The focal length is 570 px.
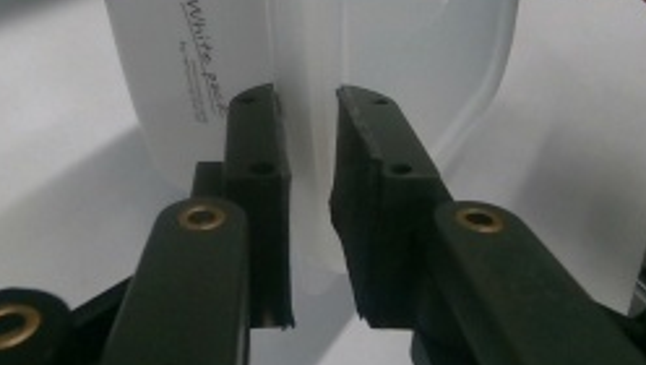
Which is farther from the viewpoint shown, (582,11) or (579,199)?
(582,11)

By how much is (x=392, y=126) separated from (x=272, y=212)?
0.029m

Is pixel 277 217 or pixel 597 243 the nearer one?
pixel 277 217

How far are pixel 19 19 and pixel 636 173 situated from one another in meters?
0.327

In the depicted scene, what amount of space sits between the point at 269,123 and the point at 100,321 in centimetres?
4.6

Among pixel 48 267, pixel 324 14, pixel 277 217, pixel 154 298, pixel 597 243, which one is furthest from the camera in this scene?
pixel 597 243

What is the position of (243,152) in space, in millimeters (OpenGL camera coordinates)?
(-13, 5, -89)

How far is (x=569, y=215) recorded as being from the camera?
0.287 meters

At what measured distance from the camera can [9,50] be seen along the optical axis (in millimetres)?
185

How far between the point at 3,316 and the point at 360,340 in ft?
0.493

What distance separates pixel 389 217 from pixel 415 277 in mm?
10

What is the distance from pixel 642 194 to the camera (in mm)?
331

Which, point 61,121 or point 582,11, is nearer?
point 61,121

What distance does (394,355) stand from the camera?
0.200 metres

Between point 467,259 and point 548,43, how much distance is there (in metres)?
0.338

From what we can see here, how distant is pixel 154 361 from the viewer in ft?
0.172

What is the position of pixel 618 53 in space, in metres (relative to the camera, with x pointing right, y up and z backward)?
(0.205, 0.091, -0.407)

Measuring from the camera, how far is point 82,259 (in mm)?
164

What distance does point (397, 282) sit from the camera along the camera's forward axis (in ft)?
0.289

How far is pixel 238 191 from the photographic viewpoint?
0.269 ft

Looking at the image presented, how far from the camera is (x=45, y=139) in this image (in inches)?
6.93

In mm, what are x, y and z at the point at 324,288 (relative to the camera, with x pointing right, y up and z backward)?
(0, -36, -199)

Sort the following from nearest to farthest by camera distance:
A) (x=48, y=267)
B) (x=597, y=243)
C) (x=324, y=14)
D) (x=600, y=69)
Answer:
(x=324, y=14), (x=48, y=267), (x=597, y=243), (x=600, y=69)
